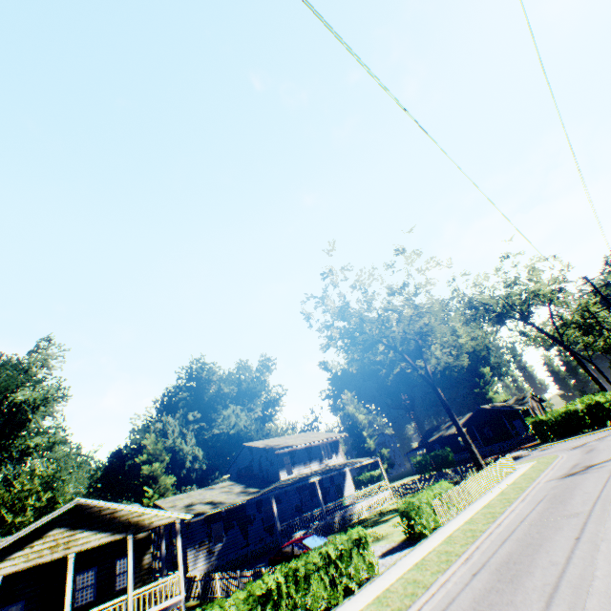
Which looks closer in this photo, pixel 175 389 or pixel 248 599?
pixel 248 599

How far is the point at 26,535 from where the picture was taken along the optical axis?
14.0 metres

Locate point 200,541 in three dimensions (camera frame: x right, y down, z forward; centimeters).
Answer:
(-837, 1874, 2423)

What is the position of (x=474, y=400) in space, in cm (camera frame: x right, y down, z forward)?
(4077, 2285, 7350)

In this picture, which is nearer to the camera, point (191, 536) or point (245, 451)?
point (191, 536)

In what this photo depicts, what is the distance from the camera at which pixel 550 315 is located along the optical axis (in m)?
51.0

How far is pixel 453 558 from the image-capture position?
11.8m

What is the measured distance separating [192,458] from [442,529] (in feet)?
128

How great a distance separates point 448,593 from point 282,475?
2479cm

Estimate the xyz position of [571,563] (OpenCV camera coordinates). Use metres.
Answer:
(7.66, 7.44, 8.80)

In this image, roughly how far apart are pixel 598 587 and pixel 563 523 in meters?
5.57

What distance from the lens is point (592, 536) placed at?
10.0 meters

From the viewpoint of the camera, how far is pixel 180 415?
50.0m

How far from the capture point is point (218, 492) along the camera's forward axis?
29.5m

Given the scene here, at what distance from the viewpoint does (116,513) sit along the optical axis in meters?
16.4

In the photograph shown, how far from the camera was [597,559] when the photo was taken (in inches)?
336

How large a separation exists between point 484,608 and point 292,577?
5.99 metres

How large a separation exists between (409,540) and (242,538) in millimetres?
16438

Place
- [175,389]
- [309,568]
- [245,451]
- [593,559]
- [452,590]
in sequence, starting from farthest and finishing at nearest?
[175,389], [245,451], [309,568], [452,590], [593,559]

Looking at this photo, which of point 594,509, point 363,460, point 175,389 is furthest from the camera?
point 175,389

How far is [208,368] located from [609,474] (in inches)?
1964

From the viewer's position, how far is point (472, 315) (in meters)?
54.1

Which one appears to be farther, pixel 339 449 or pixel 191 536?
pixel 339 449
